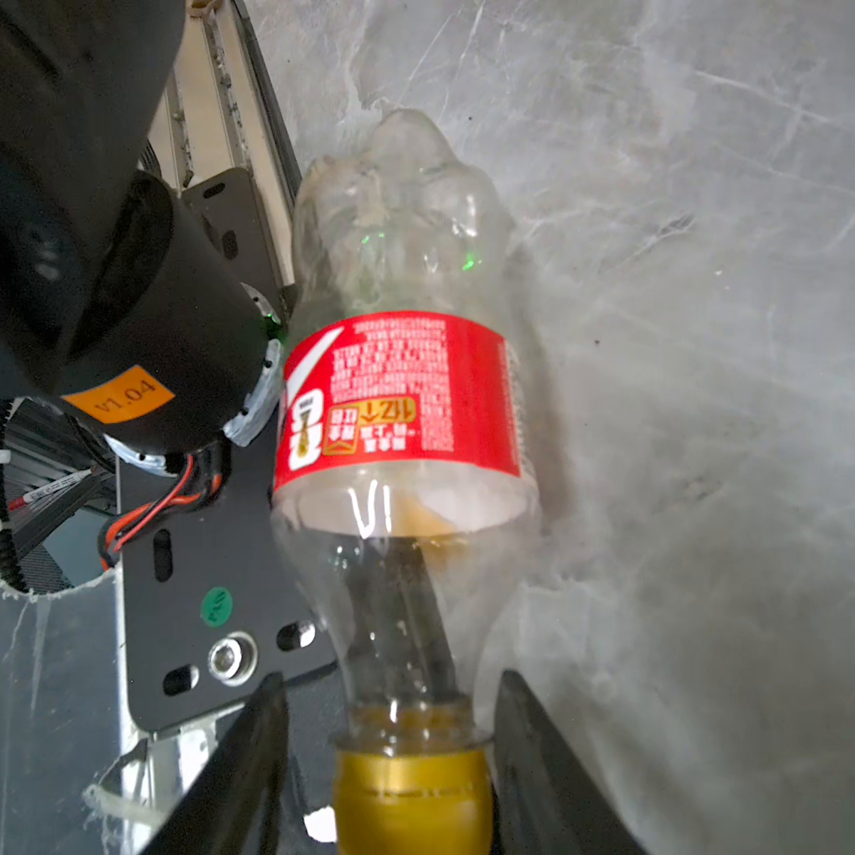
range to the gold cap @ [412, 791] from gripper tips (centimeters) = 2.3
